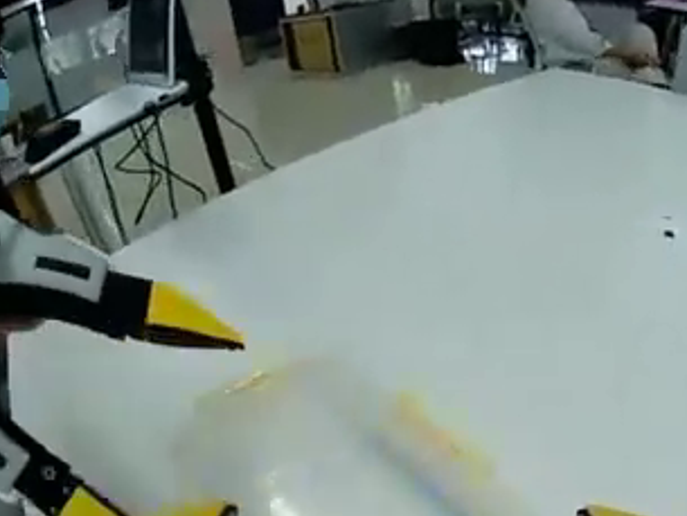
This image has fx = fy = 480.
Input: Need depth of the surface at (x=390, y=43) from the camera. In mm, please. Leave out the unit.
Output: 4636
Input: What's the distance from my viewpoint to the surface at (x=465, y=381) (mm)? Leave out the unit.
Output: 294
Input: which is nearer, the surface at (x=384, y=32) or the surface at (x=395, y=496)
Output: surface at (x=395, y=496)
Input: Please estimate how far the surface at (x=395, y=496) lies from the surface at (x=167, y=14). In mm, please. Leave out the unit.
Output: 665
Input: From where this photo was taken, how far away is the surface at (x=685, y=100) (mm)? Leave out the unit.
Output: 742
